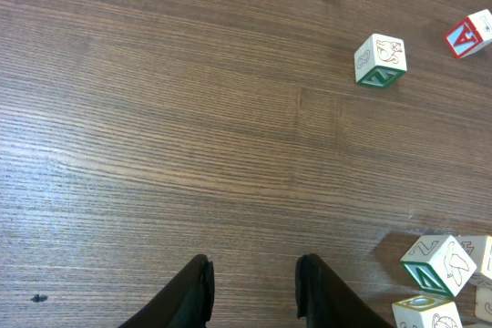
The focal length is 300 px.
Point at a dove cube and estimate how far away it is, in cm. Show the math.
Pixel: (439, 265)
Edges: (419, 285), (459, 245)
Span in pixels = √((459 - 419)² + (285 - 245)²) = 57 px
True span ≈ 4.1 cm
Depth = focal length × true span / span in pixels = 300 × 4.1 / 57 = 21.6 cm
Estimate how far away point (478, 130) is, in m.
0.282
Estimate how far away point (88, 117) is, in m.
0.198
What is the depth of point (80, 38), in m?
0.211
